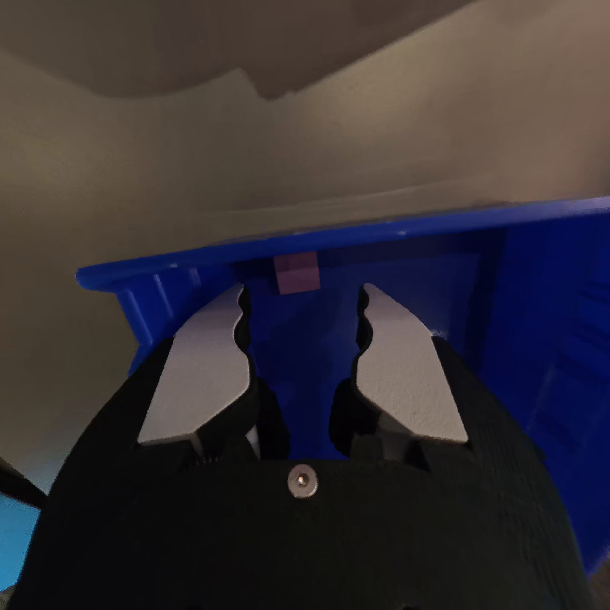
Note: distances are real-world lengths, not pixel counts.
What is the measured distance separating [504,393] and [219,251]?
228 millimetres

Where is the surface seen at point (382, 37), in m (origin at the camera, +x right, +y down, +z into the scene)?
(0.039, -0.134, 0.128)

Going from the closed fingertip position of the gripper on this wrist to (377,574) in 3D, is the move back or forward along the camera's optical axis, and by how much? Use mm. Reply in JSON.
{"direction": "back", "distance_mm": 105}

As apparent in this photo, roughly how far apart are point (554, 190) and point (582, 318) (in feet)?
0.28

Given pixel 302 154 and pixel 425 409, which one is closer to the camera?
pixel 425 409

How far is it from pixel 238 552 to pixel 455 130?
0.654 ft

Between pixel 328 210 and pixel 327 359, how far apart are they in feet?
0.37

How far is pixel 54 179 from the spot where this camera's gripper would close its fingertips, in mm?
156

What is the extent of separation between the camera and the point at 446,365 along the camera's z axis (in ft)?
0.26

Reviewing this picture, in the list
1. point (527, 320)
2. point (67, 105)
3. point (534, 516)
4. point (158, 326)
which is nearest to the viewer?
point (534, 516)

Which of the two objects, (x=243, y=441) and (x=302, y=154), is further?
(x=302, y=154)

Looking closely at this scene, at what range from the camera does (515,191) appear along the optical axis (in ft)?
0.53

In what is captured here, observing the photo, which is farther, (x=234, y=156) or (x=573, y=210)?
(x=234, y=156)

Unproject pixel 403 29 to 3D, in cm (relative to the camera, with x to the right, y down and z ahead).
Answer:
(4.9, -13.7, 12.7)

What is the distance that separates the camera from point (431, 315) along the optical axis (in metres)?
0.19

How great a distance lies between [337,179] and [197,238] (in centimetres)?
9.5

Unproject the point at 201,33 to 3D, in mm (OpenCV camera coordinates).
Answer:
(-51, -132, 125)

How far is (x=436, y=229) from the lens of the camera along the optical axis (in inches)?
2.65

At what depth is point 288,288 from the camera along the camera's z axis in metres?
0.17

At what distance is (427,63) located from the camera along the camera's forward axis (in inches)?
5.25

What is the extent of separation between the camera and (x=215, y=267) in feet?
0.48

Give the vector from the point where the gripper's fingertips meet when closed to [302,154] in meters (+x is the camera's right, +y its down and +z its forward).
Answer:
(-0.001, -0.077, 0.004)

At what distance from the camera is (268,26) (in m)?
0.12

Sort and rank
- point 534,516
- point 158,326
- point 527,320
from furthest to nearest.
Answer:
point 527,320 > point 158,326 > point 534,516

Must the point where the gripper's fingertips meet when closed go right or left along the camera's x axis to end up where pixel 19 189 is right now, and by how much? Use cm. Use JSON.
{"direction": "left", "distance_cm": 16.4}

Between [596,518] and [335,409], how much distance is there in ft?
0.54

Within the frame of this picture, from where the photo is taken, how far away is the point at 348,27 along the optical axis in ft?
0.41
